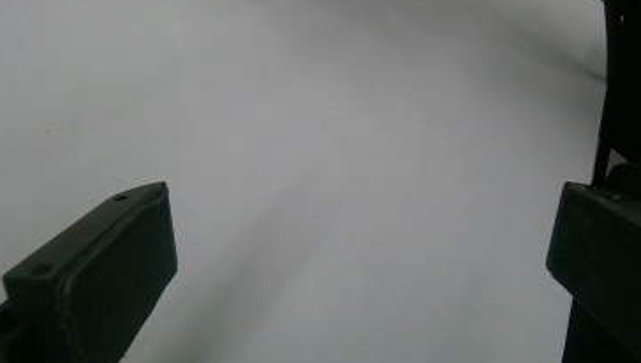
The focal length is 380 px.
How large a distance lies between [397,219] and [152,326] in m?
0.122

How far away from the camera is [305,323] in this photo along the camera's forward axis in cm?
15.2

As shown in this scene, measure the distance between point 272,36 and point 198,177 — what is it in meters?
0.112

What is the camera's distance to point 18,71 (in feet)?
0.546

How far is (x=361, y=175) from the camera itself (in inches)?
8.03

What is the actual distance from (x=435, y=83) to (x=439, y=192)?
0.093 m

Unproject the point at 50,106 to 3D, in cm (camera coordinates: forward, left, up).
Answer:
(16.3, 11.6, 3.2)

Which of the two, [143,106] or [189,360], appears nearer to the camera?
[189,360]

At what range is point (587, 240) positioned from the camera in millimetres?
76

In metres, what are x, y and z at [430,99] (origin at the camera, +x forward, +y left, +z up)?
(0.259, -0.074, 0.055)

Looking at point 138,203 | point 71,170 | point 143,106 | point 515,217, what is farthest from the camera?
point 515,217

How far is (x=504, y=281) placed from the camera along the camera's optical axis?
20.0 cm

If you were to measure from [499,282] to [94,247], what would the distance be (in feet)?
0.631

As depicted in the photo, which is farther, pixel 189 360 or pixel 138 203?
pixel 189 360

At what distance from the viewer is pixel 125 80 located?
0.183 metres

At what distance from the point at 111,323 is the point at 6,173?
11.3cm

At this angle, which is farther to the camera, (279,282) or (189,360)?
(279,282)

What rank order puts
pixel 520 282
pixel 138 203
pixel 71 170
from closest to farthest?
pixel 138 203, pixel 71 170, pixel 520 282

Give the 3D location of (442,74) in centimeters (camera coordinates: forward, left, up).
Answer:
(27.9, -8.9, 7.7)

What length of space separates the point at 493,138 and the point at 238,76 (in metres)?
0.173

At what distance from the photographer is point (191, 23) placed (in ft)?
0.717

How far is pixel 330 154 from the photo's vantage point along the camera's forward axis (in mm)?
204

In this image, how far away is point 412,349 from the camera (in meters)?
0.163
